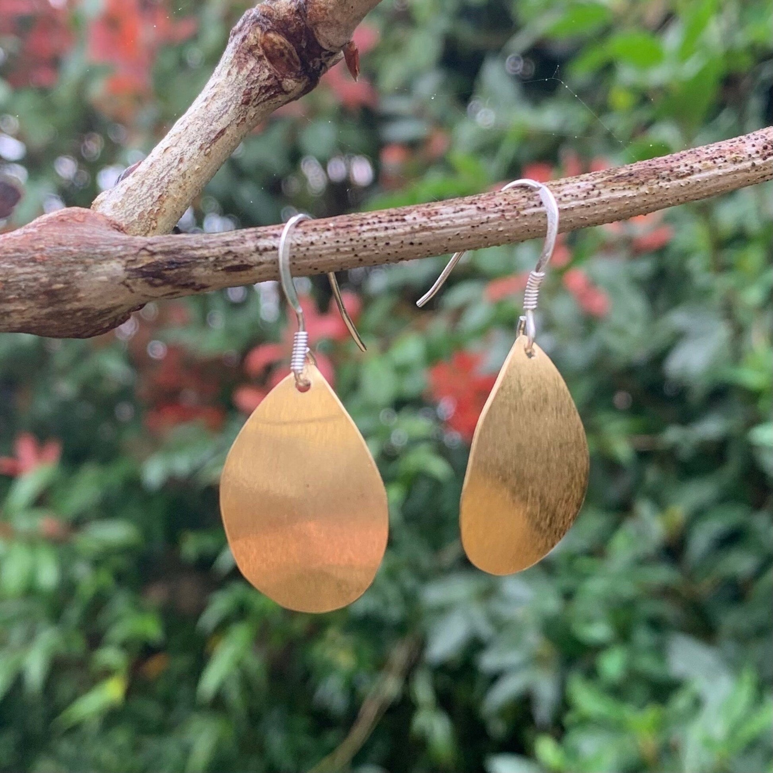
Question: How much distance separates the camera from the brass teardrop earring at (304, 484)?
(a) 27 cm
(b) 14 cm
Answer: b

Question: Determine whether the spot at (282, 478) is positioned at a distance of less than 9.7 cm from the camera.
(a) No
(b) Yes
Answer: a

Question: Depth reading at the ear wire coil wrap at (299, 352)?
(a) 3 cm
(b) 30 cm
(c) 15 cm
(d) 7 cm
Answer: c

Question: Work out how far the silver ear wire hook at (533, 275) is from the camera's viewpoint.
(a) 7 cm
(b) 15 cm
Answer: b

